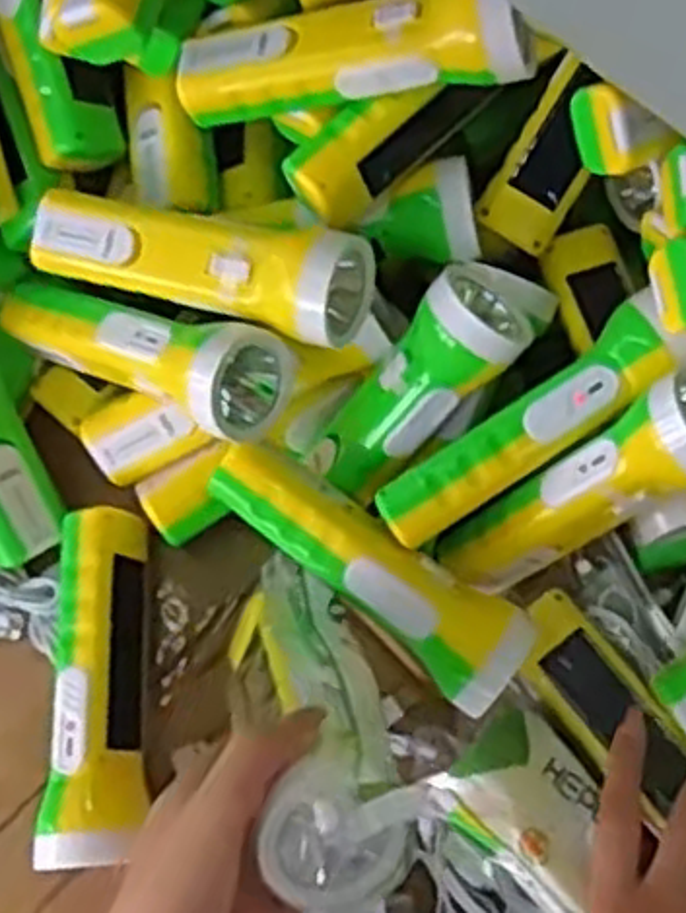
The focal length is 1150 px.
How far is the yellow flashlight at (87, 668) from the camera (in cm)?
56.3
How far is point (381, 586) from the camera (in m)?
0.52
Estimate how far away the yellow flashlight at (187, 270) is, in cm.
54.5
